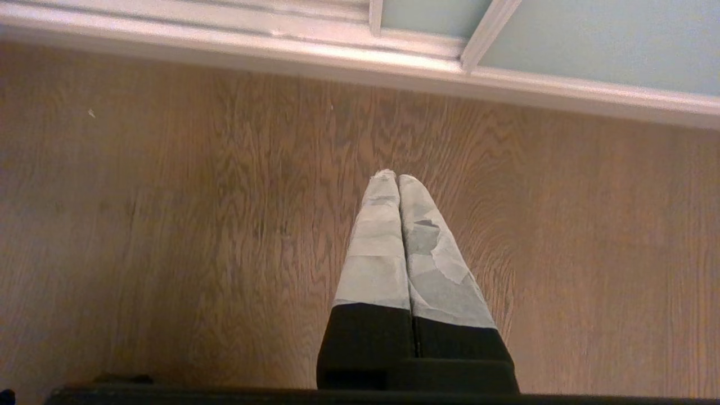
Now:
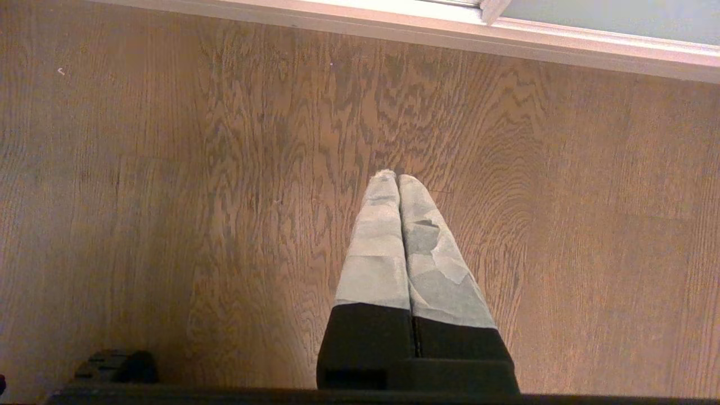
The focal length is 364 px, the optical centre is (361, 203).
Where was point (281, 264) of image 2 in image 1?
[283, 290]
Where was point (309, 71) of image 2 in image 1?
[312, 113]
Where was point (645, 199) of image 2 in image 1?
[621, 227]
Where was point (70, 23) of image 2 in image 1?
[103, 73]
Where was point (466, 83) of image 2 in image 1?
[451, 124]
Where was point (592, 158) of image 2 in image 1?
[569, 190]
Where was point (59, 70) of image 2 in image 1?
[90, 112]
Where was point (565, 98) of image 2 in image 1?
[540, 137]
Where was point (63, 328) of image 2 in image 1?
[67, 355]
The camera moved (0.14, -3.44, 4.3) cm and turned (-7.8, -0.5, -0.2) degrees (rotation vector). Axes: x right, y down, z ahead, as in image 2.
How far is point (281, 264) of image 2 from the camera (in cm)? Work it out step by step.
Same point in image 1: (283, 290)
Lens distortion: small
Without the rotation = (283, 290) rotated by (7.8, 0.5, 0.2) degrees = (288, 239)
Parallax in y = 239 - 264 = -25 px
Pixels from centre = 239 - 203 = 36 px
Depth = (focal length * move down - pixels from centre * move ahead) / parallax = (364 * (-3.44) - 36 * 4.3) / (-25) = (-1252.16 - 154.8) / (-25) = -1406.96 / (-25) = 56.3 cm
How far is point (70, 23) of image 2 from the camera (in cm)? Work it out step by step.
Same point in image 1: (103, 73)
Lens distortion: small
Without the rotation = (103, 73) rotated by (7.8, 0.5, 0.2) degrees = (93, 14)
Parallax in x = 93 - 70 = 23 px
Pixels from centre = 93 - 361 = -268 px
Depth = (focal length * move right - pixels from centre * move ahead) / parallax = (364 * 0.14 - (-268) * 4.3) / 23 = (50.96 - (-1152.4)) / 23 = 1203.36 / 23 = 52.3 cm
